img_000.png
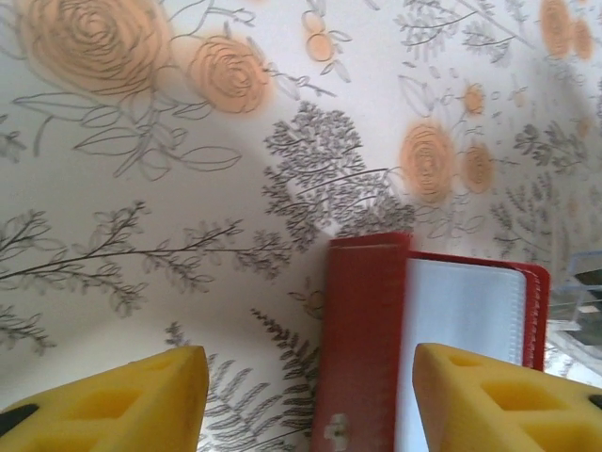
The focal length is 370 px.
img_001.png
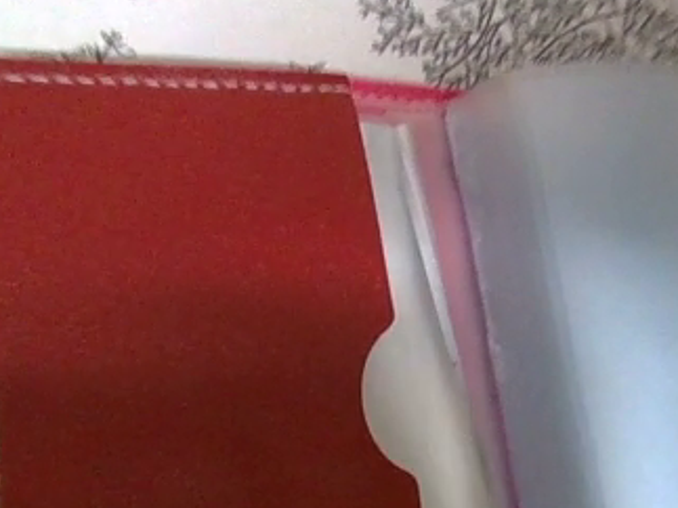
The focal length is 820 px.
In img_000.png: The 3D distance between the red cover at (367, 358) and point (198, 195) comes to 3.0 inches.
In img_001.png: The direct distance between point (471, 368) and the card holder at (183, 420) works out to 1.9 inches.
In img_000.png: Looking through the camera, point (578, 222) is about 10.8 inches away.
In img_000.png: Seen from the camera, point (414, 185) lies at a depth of 7.0 inches.
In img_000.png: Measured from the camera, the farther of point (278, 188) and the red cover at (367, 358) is point (278, 188).
